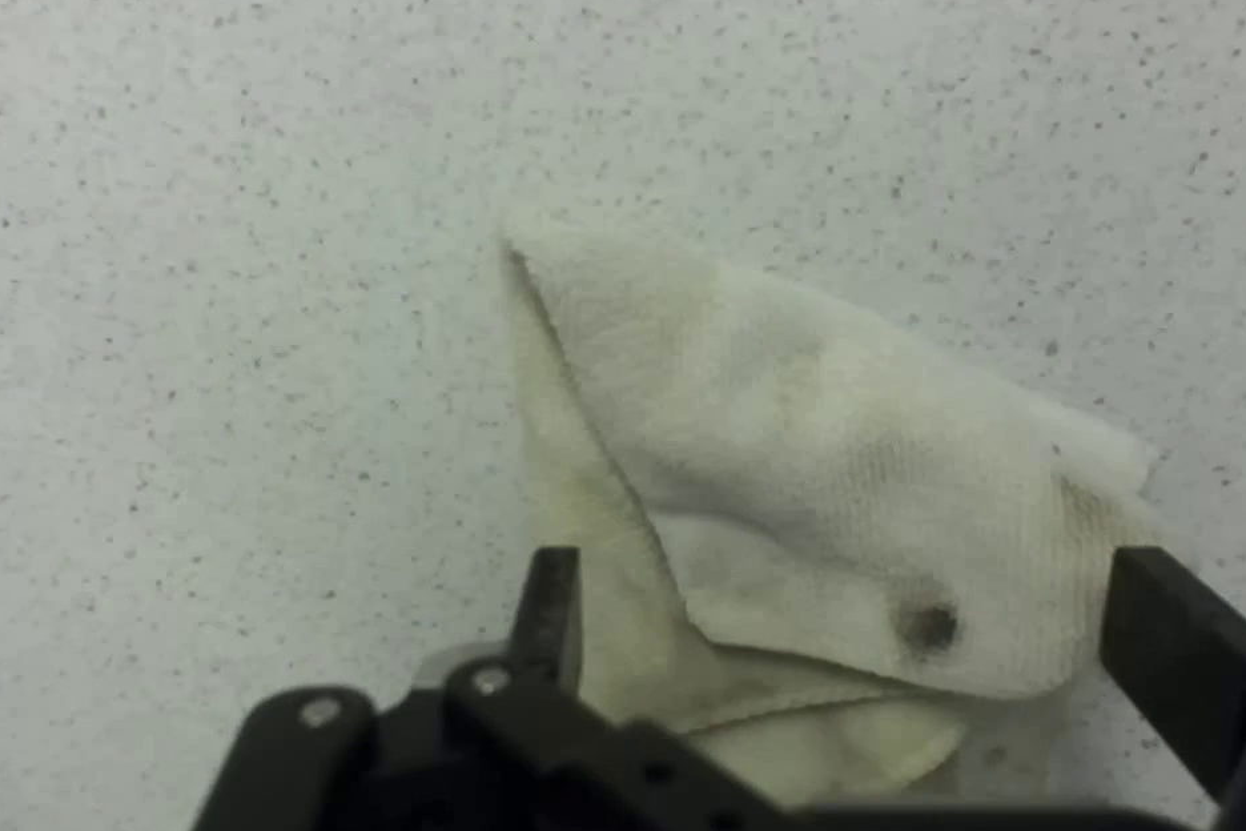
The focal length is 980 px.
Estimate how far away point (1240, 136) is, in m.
0.203
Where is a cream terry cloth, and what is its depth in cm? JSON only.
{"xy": [843, 513], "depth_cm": 20.3}
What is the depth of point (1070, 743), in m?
0.243
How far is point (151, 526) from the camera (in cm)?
25.5
